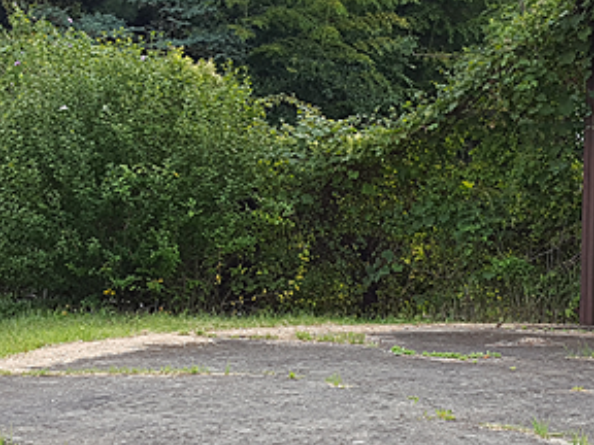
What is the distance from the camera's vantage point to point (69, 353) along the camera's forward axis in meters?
6.38

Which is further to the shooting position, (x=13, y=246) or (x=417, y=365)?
(x=13, y=246)

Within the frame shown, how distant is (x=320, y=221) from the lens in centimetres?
979

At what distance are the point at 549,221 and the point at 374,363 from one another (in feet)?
10.7

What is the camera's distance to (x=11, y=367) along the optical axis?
5.86 metres

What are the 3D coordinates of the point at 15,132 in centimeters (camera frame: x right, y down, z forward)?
(-228, -73, 951)

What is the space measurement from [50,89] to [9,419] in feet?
18.3

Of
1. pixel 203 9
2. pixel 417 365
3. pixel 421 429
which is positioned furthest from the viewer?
pixel 203 9

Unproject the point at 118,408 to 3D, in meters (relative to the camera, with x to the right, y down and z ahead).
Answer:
(-0.67, 0.70, 4.47)

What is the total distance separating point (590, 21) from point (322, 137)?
8.12 ft

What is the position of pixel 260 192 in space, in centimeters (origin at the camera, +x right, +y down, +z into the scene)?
(-30, -25, 981)

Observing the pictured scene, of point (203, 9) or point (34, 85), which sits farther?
point (203, 9)

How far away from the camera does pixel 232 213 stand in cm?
970

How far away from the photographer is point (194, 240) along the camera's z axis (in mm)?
9816

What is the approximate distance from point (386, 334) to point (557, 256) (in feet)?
6.23

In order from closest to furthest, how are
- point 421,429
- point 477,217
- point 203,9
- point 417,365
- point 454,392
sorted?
1. point 421,429
2. point 454,392
3. point 417,365
4. point 477,217
5. point 203,9

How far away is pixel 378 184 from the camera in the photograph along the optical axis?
949 centimetres

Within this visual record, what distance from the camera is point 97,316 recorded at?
9.23 metres

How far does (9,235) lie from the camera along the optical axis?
943 centimetres

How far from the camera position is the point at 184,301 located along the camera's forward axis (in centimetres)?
1005

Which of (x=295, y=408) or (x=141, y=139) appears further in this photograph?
(x=141, y=139)

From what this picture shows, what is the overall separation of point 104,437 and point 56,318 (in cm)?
548

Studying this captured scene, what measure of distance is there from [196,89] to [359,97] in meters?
12.4
